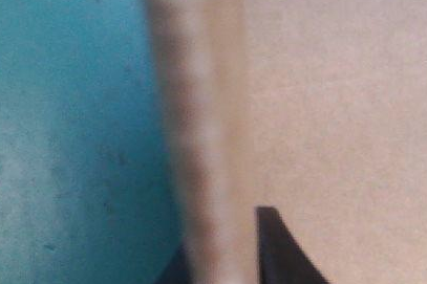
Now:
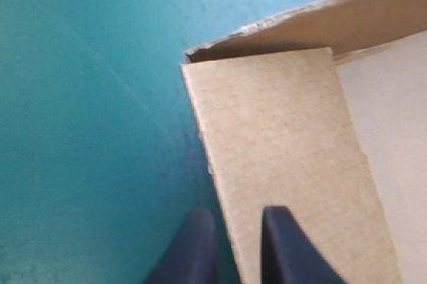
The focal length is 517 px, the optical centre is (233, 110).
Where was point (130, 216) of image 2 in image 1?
[33, 49]
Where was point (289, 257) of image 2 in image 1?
on the gripper
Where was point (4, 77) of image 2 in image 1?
out of view
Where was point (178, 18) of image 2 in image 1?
out of view
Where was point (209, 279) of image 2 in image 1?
on the gripper
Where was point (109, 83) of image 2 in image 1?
out of view
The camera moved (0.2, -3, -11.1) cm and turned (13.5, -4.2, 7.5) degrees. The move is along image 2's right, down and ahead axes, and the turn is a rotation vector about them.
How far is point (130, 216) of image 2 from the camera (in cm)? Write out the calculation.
In image 1: (33, 49)
Lens distortion: small
Without the rotation = (33, 49) rotated by (-13.5, 4.2, -7.5) degrees = (76, 195)
Parallax in x = 76 - 130 = -54 px
Pixels from centre = 76 - 233 = -157 px
Depth = (focal length * move right - pixels from centre * move ahead) / parallax = (517 * 0.2 - (-157) * (-11.1)) / (-54) = (103.4 - 1742.7) / (-54) = -1639.3 / (-54) = 30.4 cm
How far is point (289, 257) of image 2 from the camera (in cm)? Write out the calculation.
In image 1: it moves with the camera, so can't triangulate
Estimated depth ~ 9.2 cm
